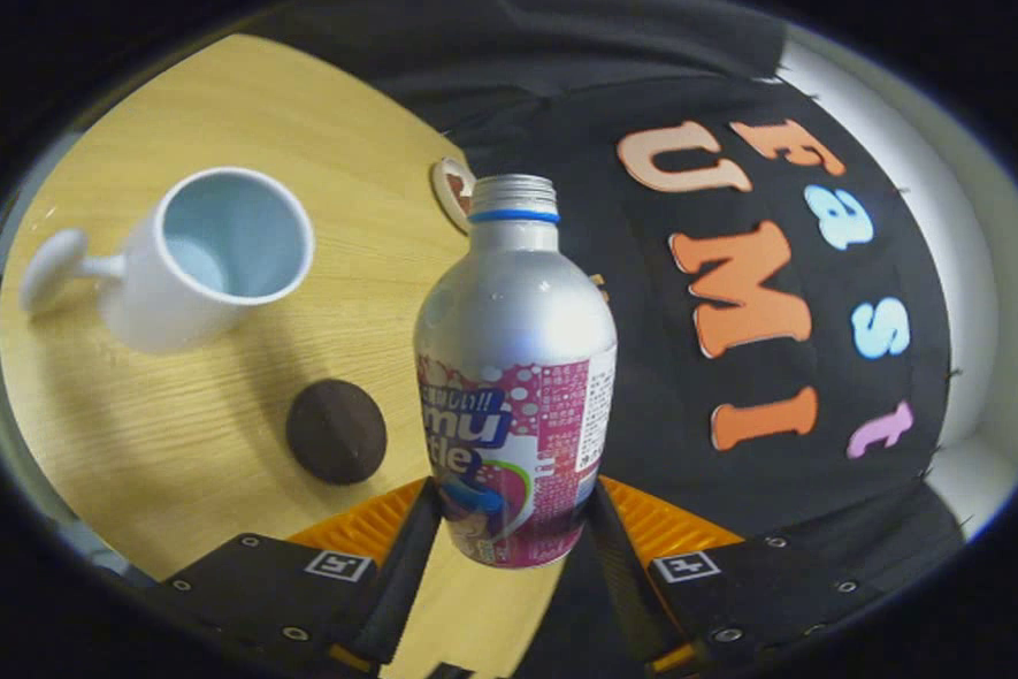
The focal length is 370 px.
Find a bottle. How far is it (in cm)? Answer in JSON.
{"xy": [514, 384], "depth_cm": 9.9}
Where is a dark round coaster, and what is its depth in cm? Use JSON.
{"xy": [336, 430], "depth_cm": 26.3}
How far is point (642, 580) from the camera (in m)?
0.071
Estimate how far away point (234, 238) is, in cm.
17.2
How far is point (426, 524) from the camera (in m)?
0.115
